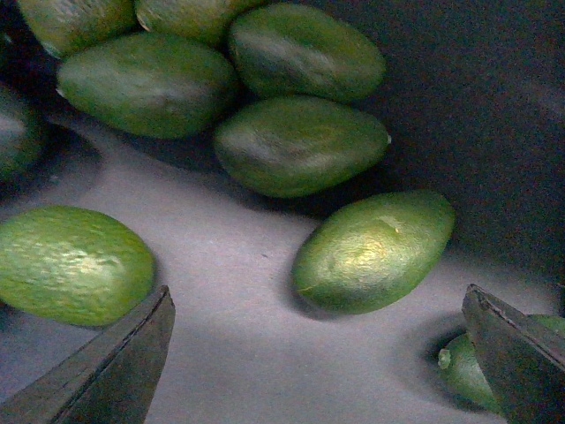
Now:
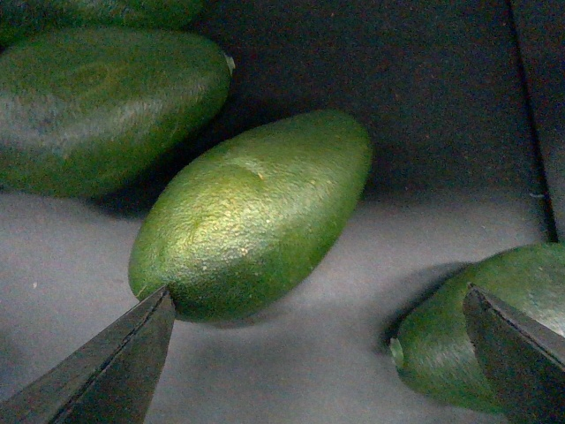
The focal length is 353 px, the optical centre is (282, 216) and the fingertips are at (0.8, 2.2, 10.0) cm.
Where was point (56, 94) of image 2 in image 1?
[302, 139]
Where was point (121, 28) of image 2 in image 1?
[335, 103]
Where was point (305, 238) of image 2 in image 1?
[417, 272]
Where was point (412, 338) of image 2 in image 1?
[461, 349]
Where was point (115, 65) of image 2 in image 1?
[335, 129]
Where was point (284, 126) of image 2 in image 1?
[409, 198]
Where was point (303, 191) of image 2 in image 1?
[421, 244]
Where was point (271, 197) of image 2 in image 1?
[404, 245]
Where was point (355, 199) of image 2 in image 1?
[442, 252]
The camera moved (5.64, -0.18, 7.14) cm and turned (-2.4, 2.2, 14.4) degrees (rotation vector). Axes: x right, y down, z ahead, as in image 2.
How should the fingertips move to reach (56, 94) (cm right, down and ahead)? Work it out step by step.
Same point in image 1: (302, 139)
Lens distortion: small
Without the rotation = (302, 139) rotated by (2.4, -2.2, -14.4) degrees = (267, 123)
Shift in x = 267 − 56 = 211 px
Pixels from centre = 267 − 282 = -15 px
Depth = (focal length × move right − pixels from centre × move ahead) ÷ shift = (353 × 5.64 − (-15) × 7.14) ÷ 211 = (1990.92 − (-107.1)) ÷ 211 = 2098.02 ÷ 211 = 9.9 cm
Right of the camera = (x − centre x) × depth ÷ focal length = (56 − 282) × 9.9 ÷ 353 = -6.3 cm
Down from the camera = (y − centre y) × depth ÷ focal length = (94 − 216) × 9.9 ÷ 353 = -3.4 cm
From the fingertips = (right, down, depth) − fingertips = (-6.3, -3.4, 9.9) − (0.8, 2.2, 10.0) = (-7.1, -5.6, -0.1) cm
Would the fingertips close on that exact spot? no
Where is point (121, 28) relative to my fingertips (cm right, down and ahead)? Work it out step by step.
Same point in image 1: (335, 103)
Lens distortion: small
Without the rotation = (335, 103) rotated by (2.4, -2.2, -14.4) degrees = (290, 79)
Shift in x = 290 − 121 = 169 px
Pixels from centre = 290 − 282 = 8 px
Depth = (focal length × move right − pixels from centre × move ahead) ÷ shift = (353 × 5.64 − 8 × 7.14) ÷ 169 = (1990.92 − 57.12) ÷ 169 = 1933.8 ÷ 169 = 11.4 cm
Right of the camera = (x − centre x) × depth ÷ focal length = (121 − 282) × 11.4 ÷ 353 = -5.2 cm
Down from the camera = (y − centre y) × depth ÷ focal length = (28 − 216) × 11.4 ÷ 353 = -6.1 cm
From the fingertips = (right, down, depth) − fingertips = (-5.2, -6.1, 11.4) − (0.8, 2.2, 10.0) = (-6.0, -8.3, 1.4) cm
Would the fingertips close on that exact spot? no
